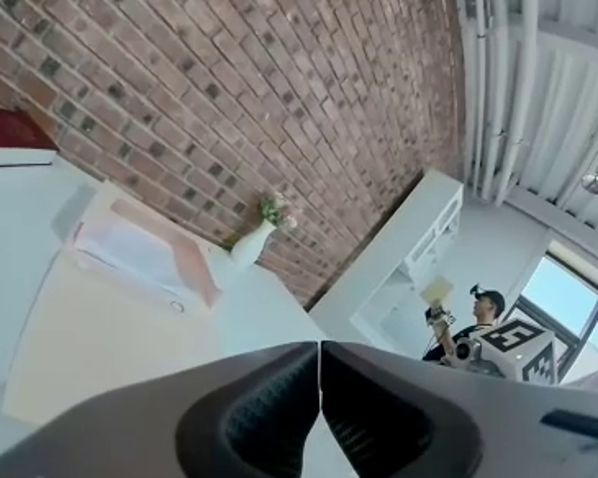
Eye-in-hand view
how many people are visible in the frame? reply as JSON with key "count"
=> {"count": 1}
Who's closer to the camera, the point at (546, 172) or the box at (130, 252)?
=> The box at (130, 252) is in front.
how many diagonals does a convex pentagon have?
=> A convex pentagon has five diagonals.
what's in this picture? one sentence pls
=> A tilted view past dark gripper jaws shows a white table with papers and a white vase of flowers against a brick wall, with a person in a cap in the background.
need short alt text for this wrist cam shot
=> Gripper over white table by brick wall
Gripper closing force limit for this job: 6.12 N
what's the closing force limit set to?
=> 6.12 N
